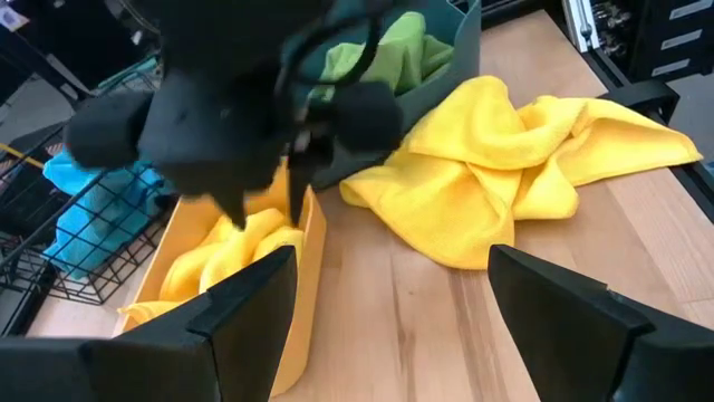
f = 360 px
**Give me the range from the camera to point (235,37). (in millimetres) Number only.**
120

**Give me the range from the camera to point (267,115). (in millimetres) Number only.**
169

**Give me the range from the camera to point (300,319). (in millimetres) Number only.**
286

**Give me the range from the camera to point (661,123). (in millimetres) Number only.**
314

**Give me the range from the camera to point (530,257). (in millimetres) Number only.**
94

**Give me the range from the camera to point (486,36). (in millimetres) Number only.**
466

